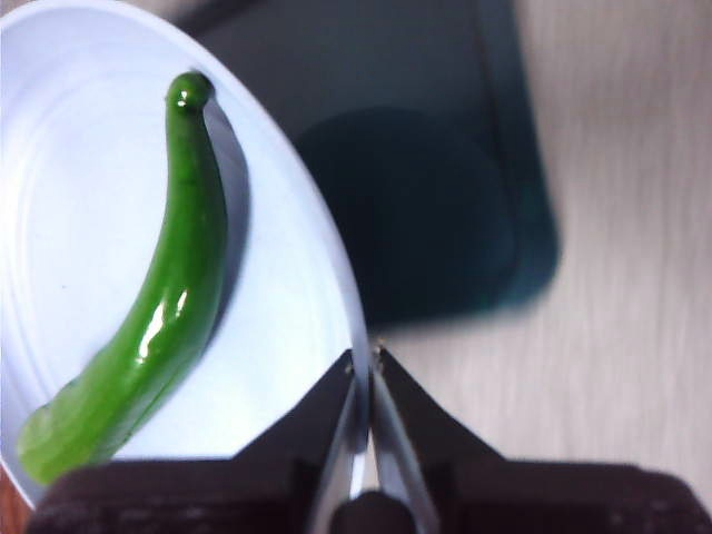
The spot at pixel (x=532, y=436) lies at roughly 19 centimeters from the camera.
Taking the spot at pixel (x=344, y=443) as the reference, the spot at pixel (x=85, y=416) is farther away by 7 centimeters.
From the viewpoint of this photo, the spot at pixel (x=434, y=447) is 8 centimeters away.
